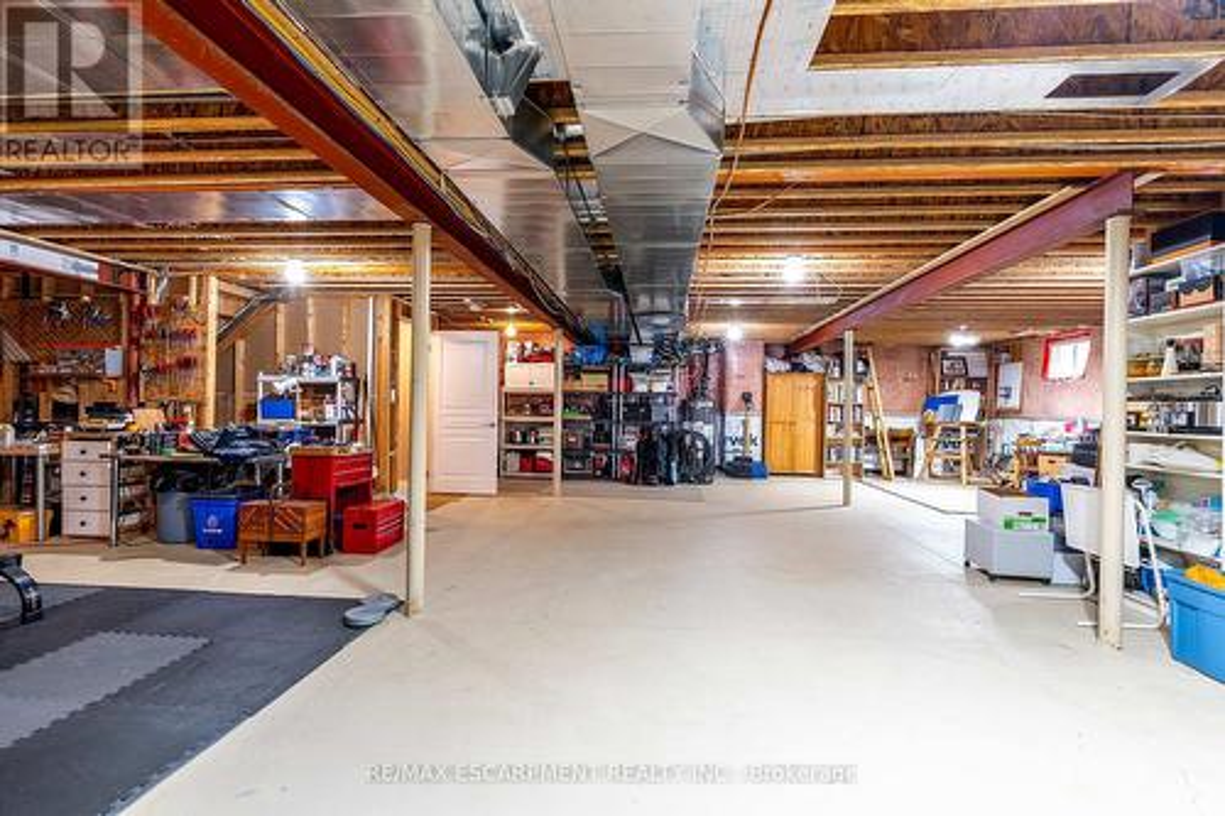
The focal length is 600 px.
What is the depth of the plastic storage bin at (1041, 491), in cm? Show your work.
Opposite edges: (1050, 478), (1050, 515)
Physical size ≈ 28.9 cm
Size in pixels = 515 - 478 = 37 px
Distance from the camera = focal length × physical size / size in pixels = 600 × 28.9 / 37 = 468.6 cm
